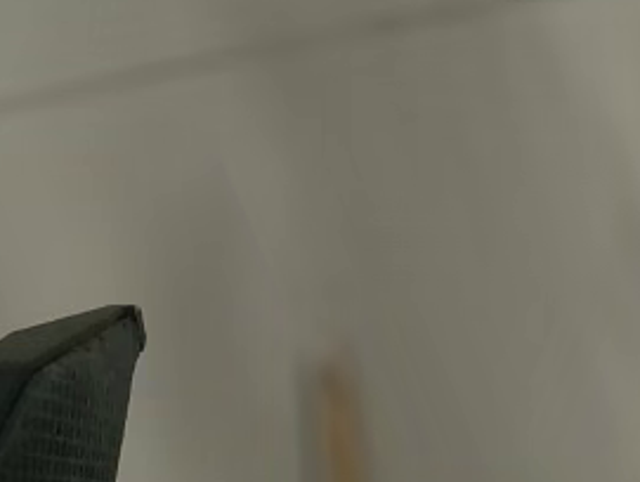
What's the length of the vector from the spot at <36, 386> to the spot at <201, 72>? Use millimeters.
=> 140 mm
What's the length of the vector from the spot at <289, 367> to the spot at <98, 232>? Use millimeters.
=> 49 mm
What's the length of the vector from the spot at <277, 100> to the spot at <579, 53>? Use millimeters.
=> 69 mm
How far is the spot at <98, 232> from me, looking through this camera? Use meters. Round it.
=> 0.20 m
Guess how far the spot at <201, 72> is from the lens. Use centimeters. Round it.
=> 21 cm
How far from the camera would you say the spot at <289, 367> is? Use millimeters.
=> 186 mm
